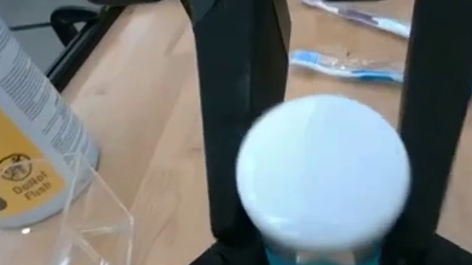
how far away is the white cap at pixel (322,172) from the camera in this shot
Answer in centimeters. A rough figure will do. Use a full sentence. The estimated depth of the white cap at pixel (322,172) from the camera is 6 centimeters.
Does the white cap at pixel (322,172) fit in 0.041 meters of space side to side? Yes.
